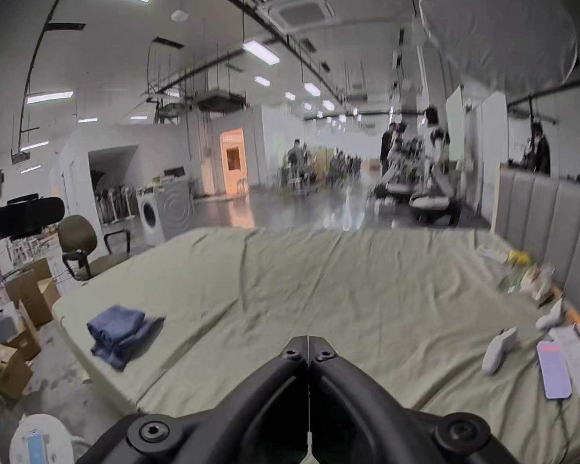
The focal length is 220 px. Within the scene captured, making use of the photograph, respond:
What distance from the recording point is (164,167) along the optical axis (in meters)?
6.633

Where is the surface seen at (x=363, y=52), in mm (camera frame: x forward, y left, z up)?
(5684, -2283, 6065)

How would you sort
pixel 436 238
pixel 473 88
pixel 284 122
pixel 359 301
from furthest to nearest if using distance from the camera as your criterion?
1. pixel 284 122
2. pixel 473 88
3. pixel 436 238
4. pixel 359 301

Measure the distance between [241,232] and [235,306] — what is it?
775mm

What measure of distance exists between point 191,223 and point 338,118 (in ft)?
20.054

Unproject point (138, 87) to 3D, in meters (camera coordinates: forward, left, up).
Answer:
(5.185, 4.949, 4.645)

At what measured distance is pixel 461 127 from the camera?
9.080 ft

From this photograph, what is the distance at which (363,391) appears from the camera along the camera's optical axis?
0.061m

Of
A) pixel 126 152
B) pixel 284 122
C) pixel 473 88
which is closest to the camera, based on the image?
pixel 473 88

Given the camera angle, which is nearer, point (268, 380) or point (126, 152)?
point (268, 380)

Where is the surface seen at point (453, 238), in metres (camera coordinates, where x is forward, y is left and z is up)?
(0.889, -0.783, -0.021)

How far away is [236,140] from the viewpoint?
7.332m

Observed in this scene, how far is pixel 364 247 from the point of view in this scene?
0.921 m

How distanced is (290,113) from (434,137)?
6173 millimetres

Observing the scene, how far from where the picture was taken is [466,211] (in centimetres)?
293.2

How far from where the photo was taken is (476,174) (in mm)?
2712

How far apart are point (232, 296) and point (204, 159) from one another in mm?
7944

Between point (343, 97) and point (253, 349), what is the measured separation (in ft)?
26.842

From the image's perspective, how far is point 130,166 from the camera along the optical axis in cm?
595.4

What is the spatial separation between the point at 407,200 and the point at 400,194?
167 mm

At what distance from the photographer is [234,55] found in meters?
4.239

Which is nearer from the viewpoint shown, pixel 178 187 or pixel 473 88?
pixel 178 187

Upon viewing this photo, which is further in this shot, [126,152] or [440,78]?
[126,152]
